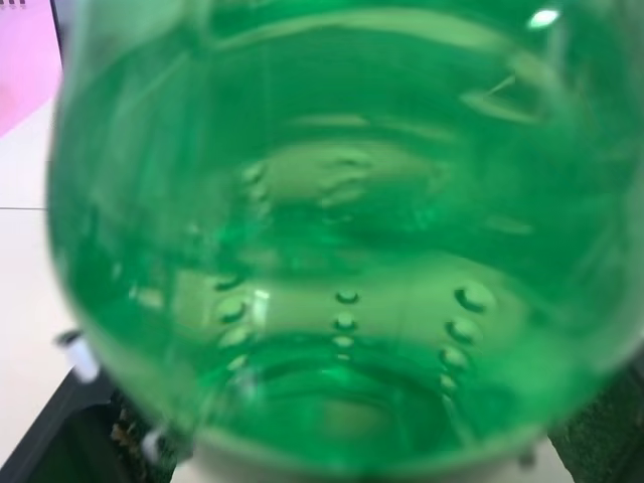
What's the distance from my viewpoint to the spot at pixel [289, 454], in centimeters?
6.0 centimeters
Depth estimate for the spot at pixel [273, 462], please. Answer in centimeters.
5.8 centimeters
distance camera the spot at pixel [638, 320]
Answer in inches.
3.8 inches
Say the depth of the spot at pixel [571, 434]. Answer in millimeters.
62 millimeters
